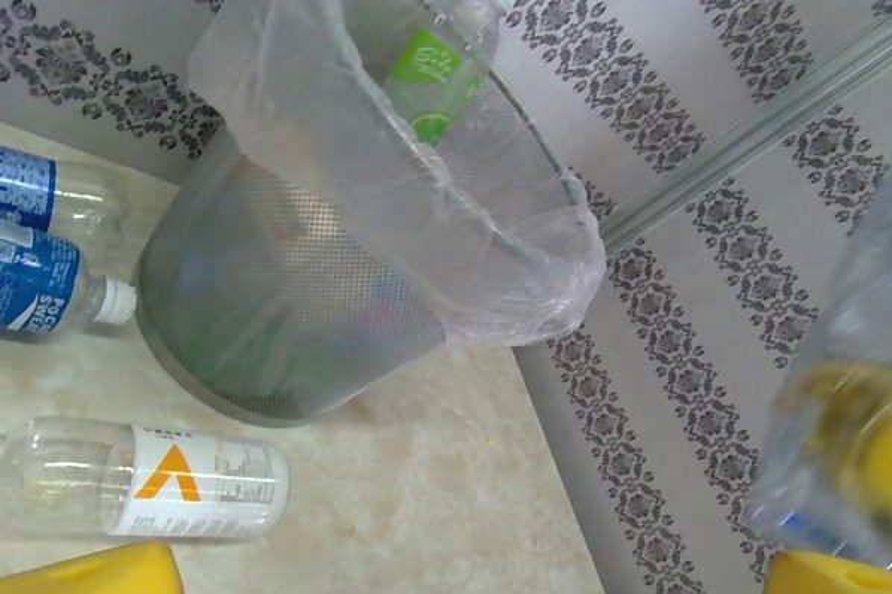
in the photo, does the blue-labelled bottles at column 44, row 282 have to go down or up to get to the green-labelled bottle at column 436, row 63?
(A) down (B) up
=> B
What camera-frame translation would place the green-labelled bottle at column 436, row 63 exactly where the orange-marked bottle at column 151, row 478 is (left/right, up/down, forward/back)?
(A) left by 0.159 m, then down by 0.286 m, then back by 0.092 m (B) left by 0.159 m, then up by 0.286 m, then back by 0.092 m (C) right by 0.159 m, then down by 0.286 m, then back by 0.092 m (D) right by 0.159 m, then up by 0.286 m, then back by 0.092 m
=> A
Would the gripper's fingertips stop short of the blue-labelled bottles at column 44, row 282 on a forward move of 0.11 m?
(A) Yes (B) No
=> A
